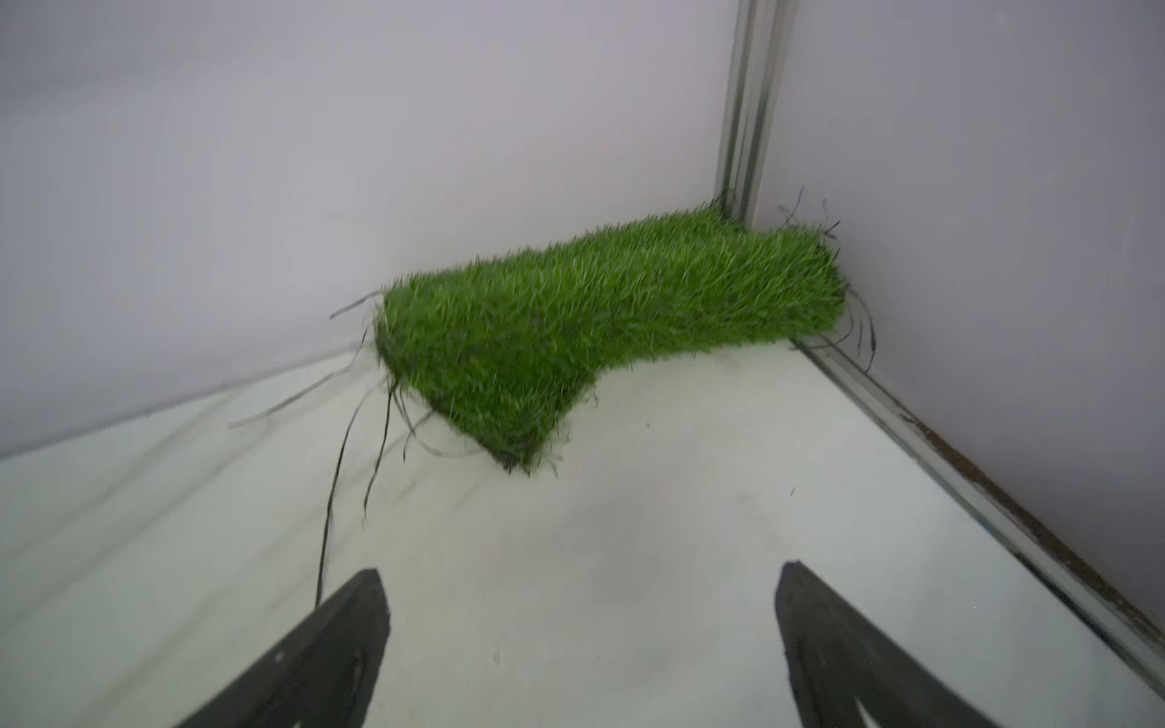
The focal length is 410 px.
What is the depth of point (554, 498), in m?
0.25
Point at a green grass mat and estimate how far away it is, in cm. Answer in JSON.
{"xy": [604, 314], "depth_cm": 26.9}
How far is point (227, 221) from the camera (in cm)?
29.4
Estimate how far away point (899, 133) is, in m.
0.26
